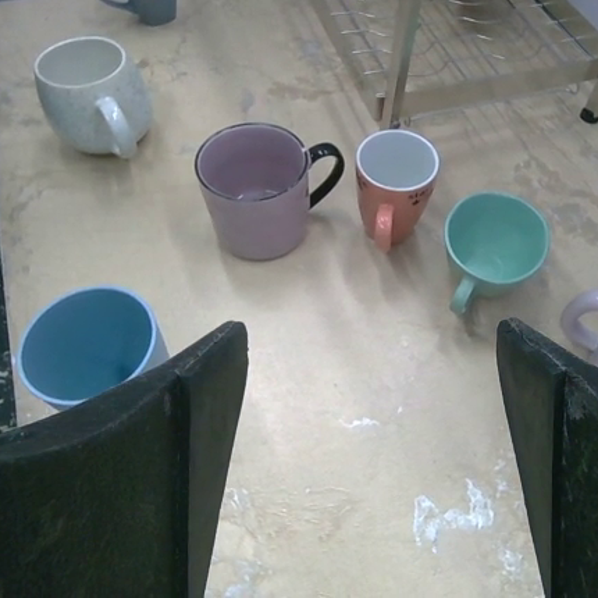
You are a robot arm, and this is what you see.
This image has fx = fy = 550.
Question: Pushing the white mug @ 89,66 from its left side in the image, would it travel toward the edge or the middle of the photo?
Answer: the middle

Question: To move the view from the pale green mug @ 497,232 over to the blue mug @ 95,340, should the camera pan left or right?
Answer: left

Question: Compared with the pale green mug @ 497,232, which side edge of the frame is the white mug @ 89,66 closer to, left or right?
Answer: left

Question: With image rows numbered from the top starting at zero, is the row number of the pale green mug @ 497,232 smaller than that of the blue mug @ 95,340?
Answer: yes

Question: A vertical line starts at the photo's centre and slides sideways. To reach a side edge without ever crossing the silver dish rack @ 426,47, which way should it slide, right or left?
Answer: left

